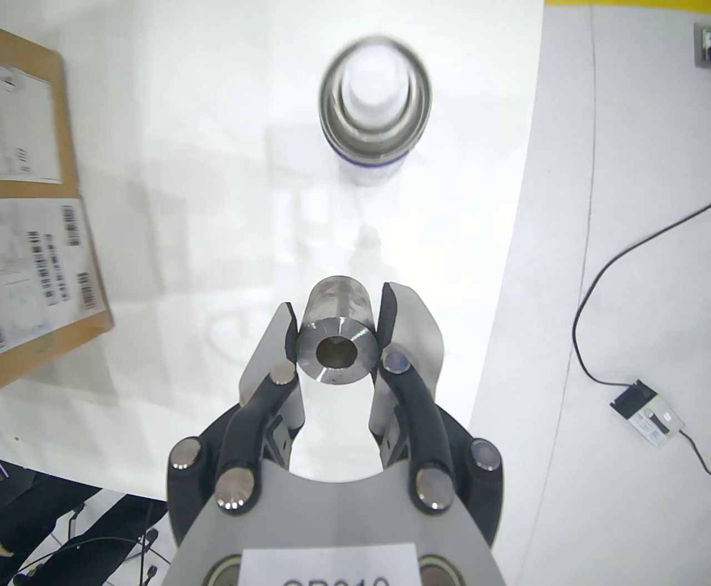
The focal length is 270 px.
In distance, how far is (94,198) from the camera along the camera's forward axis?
223 millimetres

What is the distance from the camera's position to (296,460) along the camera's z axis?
0.294 meters

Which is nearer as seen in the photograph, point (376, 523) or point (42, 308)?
point (376, 523)

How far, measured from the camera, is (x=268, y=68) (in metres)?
0.181

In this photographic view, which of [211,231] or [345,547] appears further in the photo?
[211,231]

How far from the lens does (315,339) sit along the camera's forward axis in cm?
10.8

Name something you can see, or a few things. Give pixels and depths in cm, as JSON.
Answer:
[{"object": "small silver can", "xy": [375, 130], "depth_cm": 9.9}, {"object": "short steel cylinder", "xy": [335, 350], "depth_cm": 11.2}]

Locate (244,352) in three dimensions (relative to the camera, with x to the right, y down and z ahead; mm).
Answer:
(-93, 58, 260)

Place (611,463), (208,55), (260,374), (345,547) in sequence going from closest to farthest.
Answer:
(345,547), (260,374), (208,55), (611,463)

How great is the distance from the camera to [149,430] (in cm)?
30.6

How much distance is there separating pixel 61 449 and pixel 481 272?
1.797 ft

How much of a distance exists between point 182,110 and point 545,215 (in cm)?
83.7

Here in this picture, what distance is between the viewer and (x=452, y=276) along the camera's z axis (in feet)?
0.710

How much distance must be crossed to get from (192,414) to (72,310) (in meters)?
0.153

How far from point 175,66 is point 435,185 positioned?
21.0cm

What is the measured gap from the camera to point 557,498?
952 mm

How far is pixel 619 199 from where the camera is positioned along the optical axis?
2.152ft

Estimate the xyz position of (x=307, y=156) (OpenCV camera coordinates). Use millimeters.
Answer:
(-26, -102, 198)
